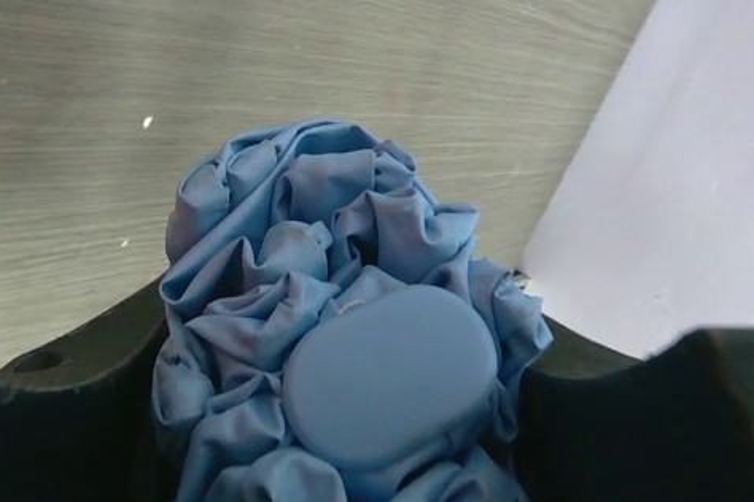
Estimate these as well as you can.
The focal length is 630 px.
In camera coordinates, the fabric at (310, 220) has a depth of 103 mm.
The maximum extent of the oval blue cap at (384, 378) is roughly 28 mm.
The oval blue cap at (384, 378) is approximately 19 mm in width.
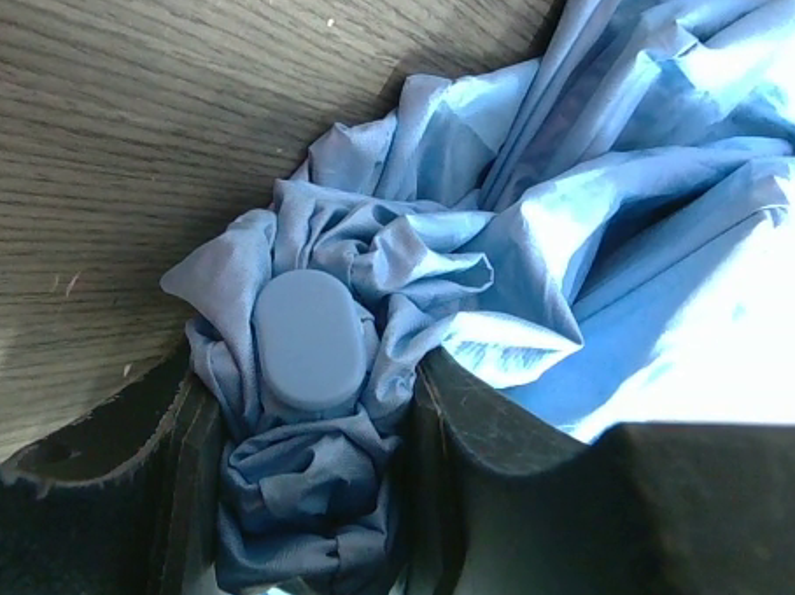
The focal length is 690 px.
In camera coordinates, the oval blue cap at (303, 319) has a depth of 108 mm.
